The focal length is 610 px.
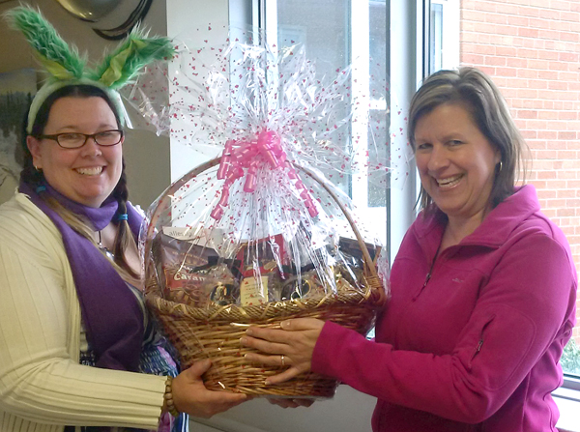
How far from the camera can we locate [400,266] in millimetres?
1352

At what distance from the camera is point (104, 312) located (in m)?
1.27

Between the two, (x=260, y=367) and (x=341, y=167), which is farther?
(x=341, y=167)

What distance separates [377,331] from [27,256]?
2.38ft

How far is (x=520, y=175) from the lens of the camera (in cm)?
125

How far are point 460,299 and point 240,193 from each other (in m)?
0.48

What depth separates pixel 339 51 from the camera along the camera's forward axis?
237cm

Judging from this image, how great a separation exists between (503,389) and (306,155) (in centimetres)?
58

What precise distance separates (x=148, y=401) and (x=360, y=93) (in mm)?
742

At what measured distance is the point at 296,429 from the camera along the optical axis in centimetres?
204

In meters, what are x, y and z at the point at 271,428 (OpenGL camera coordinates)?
(-0.07, -0.74, -2.12)

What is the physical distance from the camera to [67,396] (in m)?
1.11

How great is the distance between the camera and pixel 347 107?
4.14 ft

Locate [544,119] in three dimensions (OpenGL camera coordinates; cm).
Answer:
(80, 30, -191)

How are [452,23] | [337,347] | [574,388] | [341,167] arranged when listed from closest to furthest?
[337,347] → [341,167] → [574,388] → [452,23]

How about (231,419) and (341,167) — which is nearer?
(341,167)

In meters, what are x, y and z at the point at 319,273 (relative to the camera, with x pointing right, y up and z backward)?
(0.06, -0.11, -1.15)

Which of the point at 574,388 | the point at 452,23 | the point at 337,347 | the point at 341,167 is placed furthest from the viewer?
the point at 452,23

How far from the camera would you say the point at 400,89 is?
205 cm

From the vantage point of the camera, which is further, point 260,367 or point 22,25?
point 22,25

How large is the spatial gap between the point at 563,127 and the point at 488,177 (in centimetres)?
83

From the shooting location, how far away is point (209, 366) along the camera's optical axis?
1104 millimetres

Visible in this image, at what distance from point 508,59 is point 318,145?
1055mm
